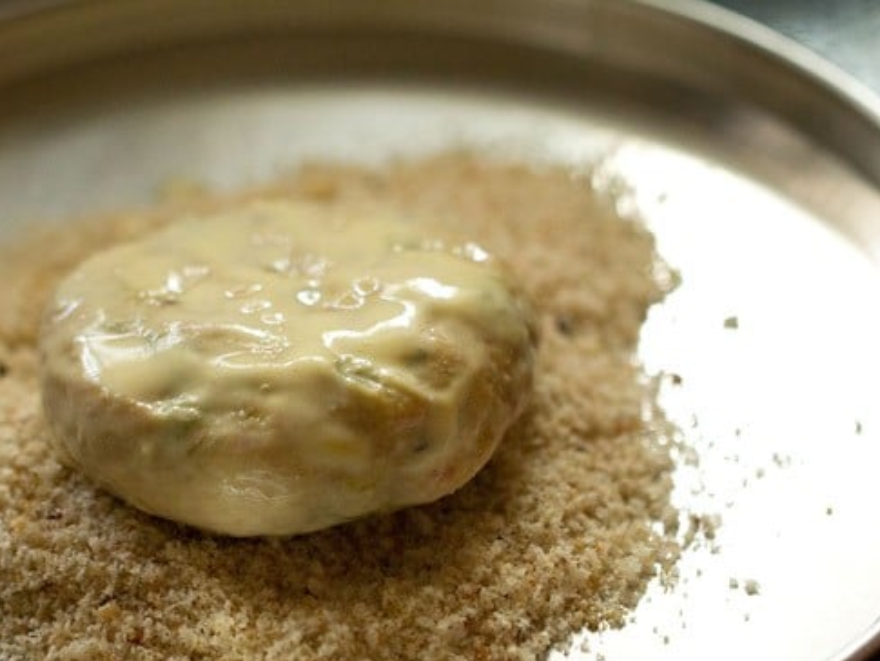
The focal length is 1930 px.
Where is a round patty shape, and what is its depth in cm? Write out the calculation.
Location: (283, 367)
Endpoints: (44, 378), (530, 353)
Span in the image = √((530 − 44)² + (378 − 353)²) = 487 px
Actual span ≈ 6.4 cm
Distance from the camera = focal length × actual span ÷ span in the image = 1930 × 6.4 ÷ 487 = 25.4 cm
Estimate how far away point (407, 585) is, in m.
0.249
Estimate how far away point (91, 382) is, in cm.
25.4
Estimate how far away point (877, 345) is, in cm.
27.8
